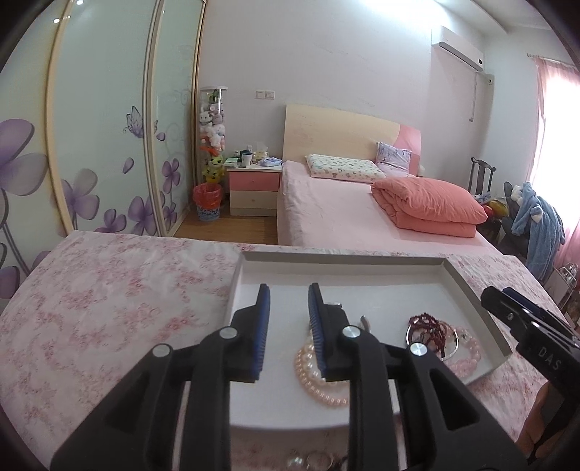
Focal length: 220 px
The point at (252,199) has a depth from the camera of 194 cm.
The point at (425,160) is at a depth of 219 cm.
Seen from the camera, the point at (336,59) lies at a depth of 162 cm.
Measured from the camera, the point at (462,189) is 117 cm away.
